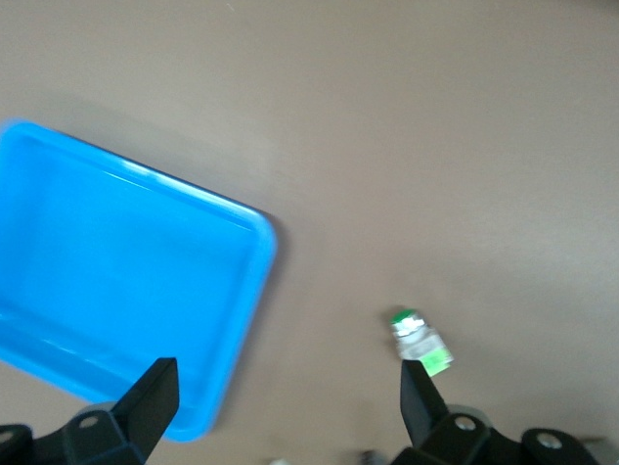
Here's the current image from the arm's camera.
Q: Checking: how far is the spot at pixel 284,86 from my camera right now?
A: 39.4 centimeters.
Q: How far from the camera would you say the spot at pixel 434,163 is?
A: 37.8 centimeters.
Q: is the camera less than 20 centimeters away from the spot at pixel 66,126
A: No.
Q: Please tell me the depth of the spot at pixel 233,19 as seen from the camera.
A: 39.6 centimeters.
